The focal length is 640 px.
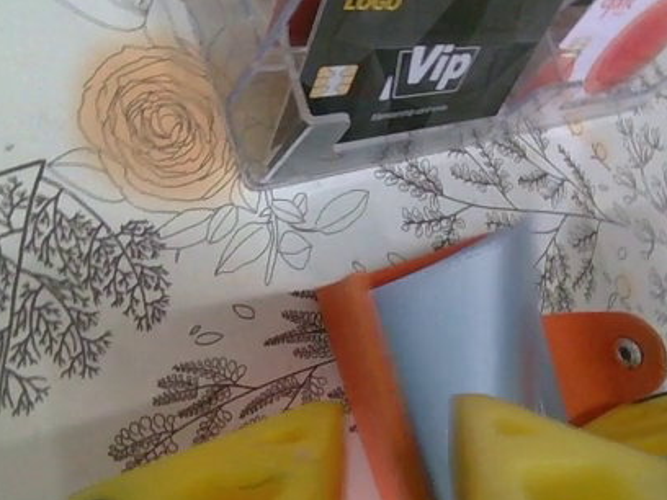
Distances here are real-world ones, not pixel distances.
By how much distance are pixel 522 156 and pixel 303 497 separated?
6.73 inches

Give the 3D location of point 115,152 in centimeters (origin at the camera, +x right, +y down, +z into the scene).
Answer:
(-4.7, -2.1, 14.0)

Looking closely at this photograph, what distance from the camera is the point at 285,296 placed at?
0.509 feet

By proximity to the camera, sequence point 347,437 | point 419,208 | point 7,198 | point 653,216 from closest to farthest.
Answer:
1. point 7,198
2. point 347,437
3. point 419,208
4. point 653,216

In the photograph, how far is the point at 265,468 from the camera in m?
0.074

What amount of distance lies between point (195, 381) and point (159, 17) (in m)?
0.086

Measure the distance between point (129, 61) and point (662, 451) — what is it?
0.517ft

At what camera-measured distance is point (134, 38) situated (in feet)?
0.486

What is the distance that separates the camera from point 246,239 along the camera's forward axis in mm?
153

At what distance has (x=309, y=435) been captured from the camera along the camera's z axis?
0.268 feet

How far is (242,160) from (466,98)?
7.0cm

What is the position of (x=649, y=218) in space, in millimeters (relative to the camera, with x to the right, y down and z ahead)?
(132, -13, 254)

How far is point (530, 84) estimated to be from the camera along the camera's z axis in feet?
0.643

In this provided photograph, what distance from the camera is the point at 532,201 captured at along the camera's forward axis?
0.214 m

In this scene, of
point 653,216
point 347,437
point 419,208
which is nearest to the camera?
point 347,437

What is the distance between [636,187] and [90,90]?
0.212 metres

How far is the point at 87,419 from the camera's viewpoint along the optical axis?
0.416ft

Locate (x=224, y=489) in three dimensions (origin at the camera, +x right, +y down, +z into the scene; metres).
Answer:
(-0.012, 0.027, 0.076)

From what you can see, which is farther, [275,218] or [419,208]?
[419,208]

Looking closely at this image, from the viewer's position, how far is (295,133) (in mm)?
137

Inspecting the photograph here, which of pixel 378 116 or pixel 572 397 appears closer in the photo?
pixel 378 116

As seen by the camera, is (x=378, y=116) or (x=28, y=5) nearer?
(x=28, y=5)

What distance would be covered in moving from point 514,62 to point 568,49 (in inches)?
1.28
